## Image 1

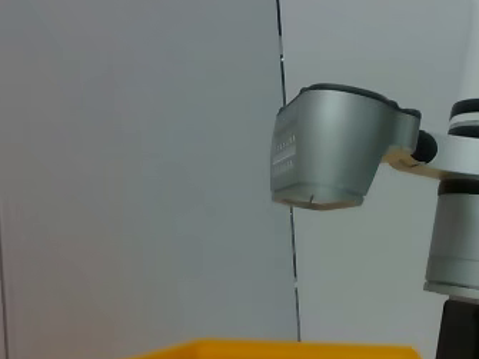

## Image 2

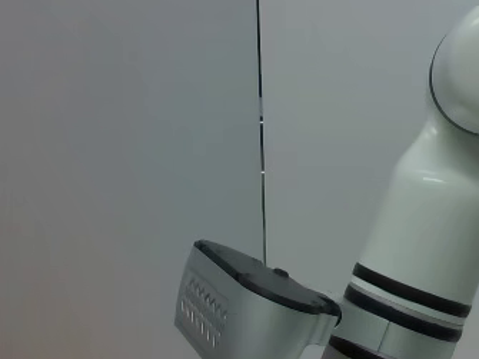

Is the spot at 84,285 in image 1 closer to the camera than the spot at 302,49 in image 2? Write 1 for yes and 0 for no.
1

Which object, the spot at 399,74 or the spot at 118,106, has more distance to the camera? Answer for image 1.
the spot at 399,74

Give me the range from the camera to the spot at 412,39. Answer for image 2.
about 35.2 inches

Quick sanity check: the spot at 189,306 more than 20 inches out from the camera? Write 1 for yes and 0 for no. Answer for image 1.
1

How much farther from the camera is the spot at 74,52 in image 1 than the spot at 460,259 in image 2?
11.9 inches

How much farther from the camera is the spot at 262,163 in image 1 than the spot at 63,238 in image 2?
8.0 inches

